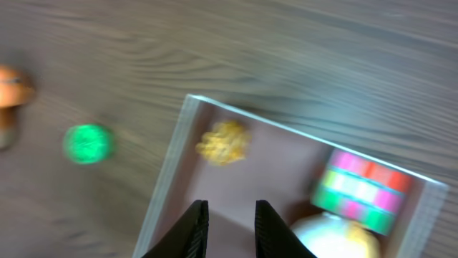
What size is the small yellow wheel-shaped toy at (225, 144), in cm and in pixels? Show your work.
True size ≈ 5.0 cm
Opposite edges: (209, 161), (243, 127)
Size in the image = sqrt((243 - 209)^2 + (161 - 127)^2) = 48 px
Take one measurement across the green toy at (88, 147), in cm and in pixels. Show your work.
True size ≈ 4.9 cm
Opposite edges: (88, 125), (88, 163)
Size in the image = 163 - 125 = 38 px
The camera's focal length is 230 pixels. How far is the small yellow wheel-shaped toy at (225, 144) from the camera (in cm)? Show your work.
Distance from the camera = focal length * true size / size in the image = 230 * 5.0 / 48 = 24.0 cm
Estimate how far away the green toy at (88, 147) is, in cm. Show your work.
Distance from the camera = focal length * true size / size in the image = 230 * 4.9 / 38 = 29.7 cm
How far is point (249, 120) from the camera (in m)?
0.273
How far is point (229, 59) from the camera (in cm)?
27.9
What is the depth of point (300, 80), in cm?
26.1
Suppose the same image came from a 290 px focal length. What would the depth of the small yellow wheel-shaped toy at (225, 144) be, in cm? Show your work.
Distance from the camera = focal length * true size / size in the image = 290 * 5.0 / 48 = 30.2 cm
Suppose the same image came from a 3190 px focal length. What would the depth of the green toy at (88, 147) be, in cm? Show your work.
Distance from the camera = focal length * true size / size in the image = 3190 * 4.9 / 38 = 411.3 cm
